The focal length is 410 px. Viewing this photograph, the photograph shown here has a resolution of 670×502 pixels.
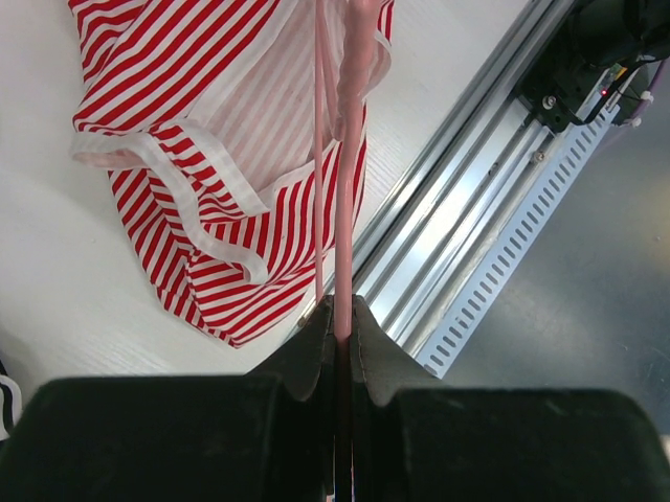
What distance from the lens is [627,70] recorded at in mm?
430

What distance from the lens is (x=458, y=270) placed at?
40.3cm

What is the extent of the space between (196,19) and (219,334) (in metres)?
0.219

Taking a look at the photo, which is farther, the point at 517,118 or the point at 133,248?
the point at 517,118

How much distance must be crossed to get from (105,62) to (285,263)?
16.7 cm

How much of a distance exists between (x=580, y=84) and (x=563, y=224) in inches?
5.62

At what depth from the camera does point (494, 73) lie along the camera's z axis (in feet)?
1.304

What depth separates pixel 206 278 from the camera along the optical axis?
279 mm

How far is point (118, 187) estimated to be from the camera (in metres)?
0.300

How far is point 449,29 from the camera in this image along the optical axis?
0.376 metres

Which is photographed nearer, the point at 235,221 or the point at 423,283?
the point at 235,221

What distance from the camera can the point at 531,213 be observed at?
42.2 cm

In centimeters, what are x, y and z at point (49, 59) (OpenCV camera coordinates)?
(-20.5, -13.6, 28.5)

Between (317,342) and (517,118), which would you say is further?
(517,118)

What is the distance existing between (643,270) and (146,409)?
580 mm

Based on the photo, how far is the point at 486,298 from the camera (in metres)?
0.416

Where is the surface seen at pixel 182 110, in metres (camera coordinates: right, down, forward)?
(-0.101, -0.091, 0.260)
